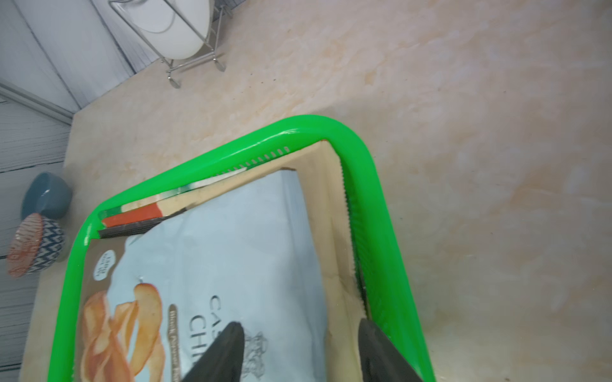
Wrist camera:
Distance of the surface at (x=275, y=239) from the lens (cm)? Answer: 13.7 cm
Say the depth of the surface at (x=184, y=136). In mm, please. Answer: 383 mm
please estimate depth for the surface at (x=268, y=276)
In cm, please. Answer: 13.2 cm
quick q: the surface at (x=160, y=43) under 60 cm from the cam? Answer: yep
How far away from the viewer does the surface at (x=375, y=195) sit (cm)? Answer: 14.8 cm
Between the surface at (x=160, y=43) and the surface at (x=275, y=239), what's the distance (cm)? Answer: 41.0 cm
